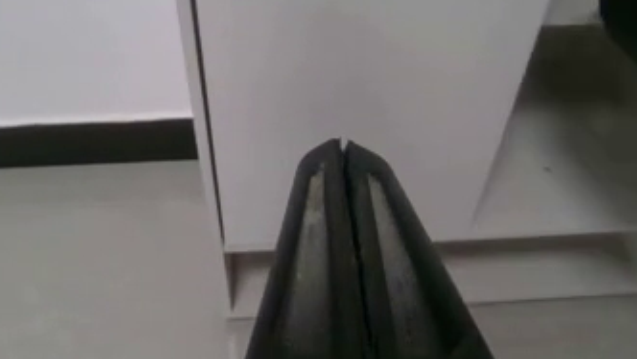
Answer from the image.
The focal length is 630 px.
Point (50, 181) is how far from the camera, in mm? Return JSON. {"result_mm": 714}
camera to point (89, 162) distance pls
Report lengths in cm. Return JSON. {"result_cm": 72.7}
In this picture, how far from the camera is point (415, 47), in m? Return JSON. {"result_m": 0.402}
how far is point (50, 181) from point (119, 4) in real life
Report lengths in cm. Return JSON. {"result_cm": 23.6}
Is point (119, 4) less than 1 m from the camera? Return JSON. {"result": true}
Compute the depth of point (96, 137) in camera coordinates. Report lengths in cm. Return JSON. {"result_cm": 70.6}
